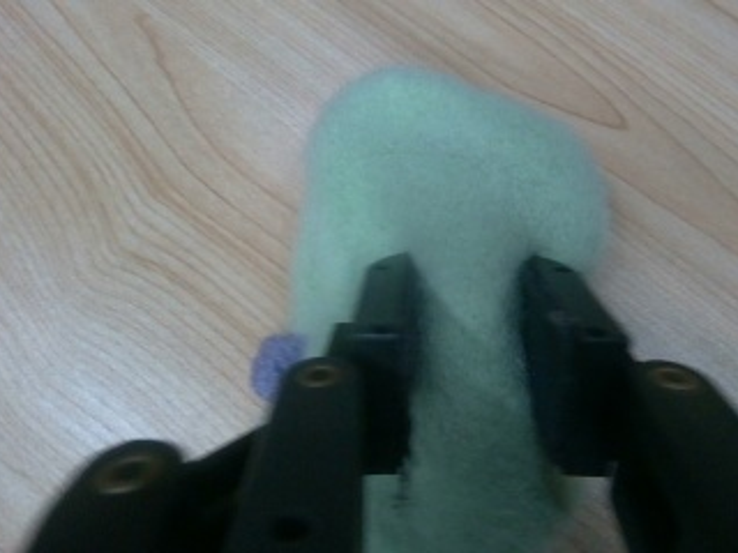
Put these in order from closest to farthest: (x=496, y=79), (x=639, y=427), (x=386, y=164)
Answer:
(x=639, y=427) < (x=386, y=164) < (x=496, y=79)

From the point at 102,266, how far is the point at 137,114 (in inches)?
1.65

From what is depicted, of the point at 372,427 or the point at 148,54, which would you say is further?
the point at 148,54

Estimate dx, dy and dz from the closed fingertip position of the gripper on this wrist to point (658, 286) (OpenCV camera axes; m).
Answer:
(0.049, -0.004, 0.001)

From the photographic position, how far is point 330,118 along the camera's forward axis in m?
0.129

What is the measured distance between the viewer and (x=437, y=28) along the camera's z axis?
13.7 centimetres

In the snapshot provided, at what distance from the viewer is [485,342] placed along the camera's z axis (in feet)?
0.296

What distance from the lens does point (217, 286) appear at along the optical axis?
0.402ft

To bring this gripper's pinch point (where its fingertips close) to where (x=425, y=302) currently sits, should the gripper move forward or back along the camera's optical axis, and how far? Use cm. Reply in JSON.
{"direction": "back", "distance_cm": 1.7}

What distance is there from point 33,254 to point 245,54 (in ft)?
0.243

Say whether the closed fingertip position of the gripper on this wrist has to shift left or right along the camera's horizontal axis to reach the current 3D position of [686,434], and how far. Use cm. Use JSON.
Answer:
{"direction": "right", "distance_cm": 1.7}

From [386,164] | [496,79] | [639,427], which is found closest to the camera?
[639,427]

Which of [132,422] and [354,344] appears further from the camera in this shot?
[132,422]

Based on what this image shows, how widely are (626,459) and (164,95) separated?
0.448 feet

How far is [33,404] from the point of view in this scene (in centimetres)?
12.0

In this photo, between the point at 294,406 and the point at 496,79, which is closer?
the point at 294,406

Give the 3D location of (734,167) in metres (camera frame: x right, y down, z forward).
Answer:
(0.093, -0.028, 0.118)

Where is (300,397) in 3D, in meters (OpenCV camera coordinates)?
(-0.009, 0.016, 0.066)

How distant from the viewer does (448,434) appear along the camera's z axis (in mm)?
87

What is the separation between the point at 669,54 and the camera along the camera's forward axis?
0.129 meters

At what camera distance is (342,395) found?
0.065 m

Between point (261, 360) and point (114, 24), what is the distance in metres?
0.106

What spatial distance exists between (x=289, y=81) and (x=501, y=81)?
57mm

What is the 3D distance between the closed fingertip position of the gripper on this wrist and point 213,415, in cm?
5.9

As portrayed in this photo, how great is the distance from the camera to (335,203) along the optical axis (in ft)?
0.342

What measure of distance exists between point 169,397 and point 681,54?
0.157 m

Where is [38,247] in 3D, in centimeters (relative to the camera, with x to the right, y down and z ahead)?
(-8.0, -0.7, 13.0)
